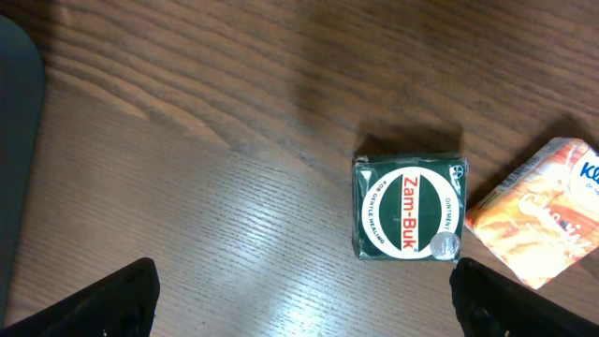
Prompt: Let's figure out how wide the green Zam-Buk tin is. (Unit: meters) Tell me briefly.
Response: To grasp the green Zam-Buk tin, the gripper must open about 0.062 m.

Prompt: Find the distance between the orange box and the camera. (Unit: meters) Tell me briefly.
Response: The camera sees the orange box at a depth of 0.166 m.

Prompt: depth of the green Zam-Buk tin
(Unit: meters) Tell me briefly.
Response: The green Zam-Buk tin lies at roughly 0.172 m from the camera.

